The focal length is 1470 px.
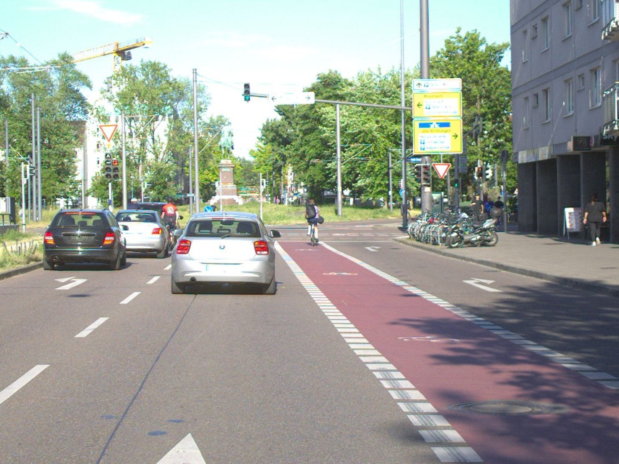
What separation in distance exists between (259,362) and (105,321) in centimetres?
537

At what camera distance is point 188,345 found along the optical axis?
52.5ft

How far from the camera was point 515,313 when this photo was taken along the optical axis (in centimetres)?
2193

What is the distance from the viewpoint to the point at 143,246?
4158 centimetres

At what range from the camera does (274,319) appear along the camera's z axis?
20359 millimetres

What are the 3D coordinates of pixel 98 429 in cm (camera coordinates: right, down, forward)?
(-141, 132, 987)

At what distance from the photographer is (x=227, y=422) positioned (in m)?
10.2

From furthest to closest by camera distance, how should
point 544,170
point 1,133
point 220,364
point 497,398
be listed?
point 544,170
point 1,133
point 220,364
point 497,398

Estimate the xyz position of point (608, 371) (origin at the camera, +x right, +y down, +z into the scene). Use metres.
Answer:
(2.83, 1.31, 14.03)

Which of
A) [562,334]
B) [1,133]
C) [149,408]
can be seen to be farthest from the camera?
[1,133]

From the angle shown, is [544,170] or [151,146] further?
[544,170]

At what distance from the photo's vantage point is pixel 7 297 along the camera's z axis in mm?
23780

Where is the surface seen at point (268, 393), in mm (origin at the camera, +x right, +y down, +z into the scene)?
(-332, 1309, 12036)

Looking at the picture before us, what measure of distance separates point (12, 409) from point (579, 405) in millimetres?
4313

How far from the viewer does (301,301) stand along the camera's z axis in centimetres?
2375

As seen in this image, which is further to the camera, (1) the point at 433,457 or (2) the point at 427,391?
(2) the point at 427,391

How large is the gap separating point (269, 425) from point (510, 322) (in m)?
10.2

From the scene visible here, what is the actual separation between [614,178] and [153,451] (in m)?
44.7

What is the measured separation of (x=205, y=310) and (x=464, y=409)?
416 inches

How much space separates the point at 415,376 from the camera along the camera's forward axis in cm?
1325

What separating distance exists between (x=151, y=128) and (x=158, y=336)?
43.4 m

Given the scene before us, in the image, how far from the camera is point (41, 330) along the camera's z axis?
17948 millimetres

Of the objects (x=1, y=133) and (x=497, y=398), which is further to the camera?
(x=1, y=133)
